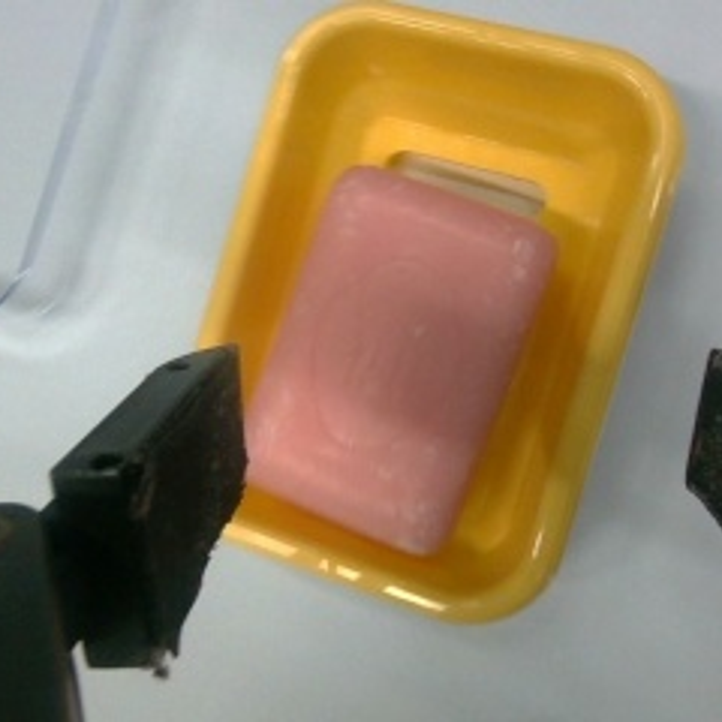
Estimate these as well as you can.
How long is the pink soap bar please? -> Roughly 75 mm
From this photo, how wide is the pink soap bar? -> Roughly 50 mm
What distance is the yellow dish from the camera at? -> Roughly 156 mm
